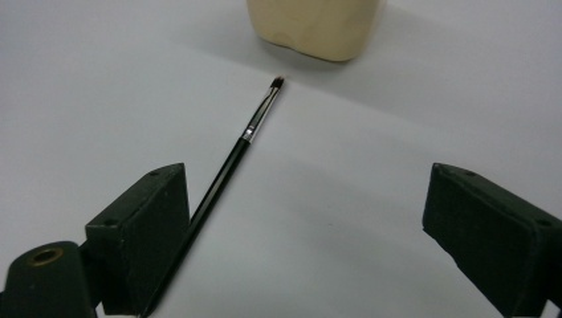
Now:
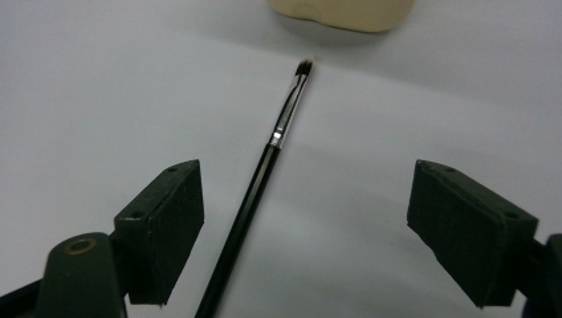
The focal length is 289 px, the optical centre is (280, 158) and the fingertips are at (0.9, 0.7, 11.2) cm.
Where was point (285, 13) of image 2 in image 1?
[268, 40]
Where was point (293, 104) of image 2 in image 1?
[265, 109]
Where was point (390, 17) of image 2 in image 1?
[347, 50]
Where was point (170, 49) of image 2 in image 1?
[170, 57]
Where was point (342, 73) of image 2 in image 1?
[309, 90]
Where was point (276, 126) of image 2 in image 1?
[248, 126]
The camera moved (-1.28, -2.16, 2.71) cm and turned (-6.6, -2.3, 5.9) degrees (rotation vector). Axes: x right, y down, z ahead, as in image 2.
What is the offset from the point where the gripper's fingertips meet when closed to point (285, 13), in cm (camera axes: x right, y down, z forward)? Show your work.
Same point in image 1: (268, 40)
Lens distortion: small
Without the rotation = (268, 40) rotated by (6.6, 2.3, -5.9) degrees = (265, 1)
Parallax in x = 265 - 285 = -20 px
Pixels from centre = 265 - 280 = -15 px
Depth = (focal length * move right - pixels from centre * move ahead) / parallax = (289 * (-1.28) - (-15) * 2.71) / (-20) = (-369.92 - (-40.65)) / (-20) = -329.27 / (-20) = 16.5 cm
Right of the camera = (x - centre x) * depth / focal length = (285 - 280) * 16.5 / 289 = 0.3 cm
Down from the camera = (y - centre y) * depth / focal length = (13 - 158) * 16.5 / 289 = -8.3 cm
Offset = (right, down, depth) - fingertips = (0.3, -8.3, 16.5) - (0.9, 0.7, 11.2) = (-0.6, -9.0, 5.3) cm
Would closing now pinch that exact spot? no
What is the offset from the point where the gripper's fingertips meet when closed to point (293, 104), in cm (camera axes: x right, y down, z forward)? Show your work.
Same point in image 1: (265, 109)
Lens distortion: small
Without the rotation = (265, 109) rotated by (6.6, 2.3, -5.9) degrees = (270, 75)
Parallax in y = 75 - 104 = -29 px
Pixels from centre = 75 - 158 = -83 px
Depth = (focal length * move down - pixels from centre * move ahead) / parallax = (289 * (-2.16) - (-83) * 2.71) / (-29) = (-624.24 - (-224.93)) / (-29) = -399.31 / (-29) = 13.8 cm
Right of the camera = (x - centre x) * depth / focal length = (293 - 280) * 13.8 / 289 = 0.6 cm
Down from the camera = (y - centre y) * depth / focal length = (104 - 158) * 13.8 / 289 = -2.6 cm
Offset = (right, down, depth) - fingertips = (0.6, -2.6, 13.8) - (0.9, 0.7, 11.2) = (-0.3, -3.3, 2.6) cm
Would closing now pinch that exact spot? no
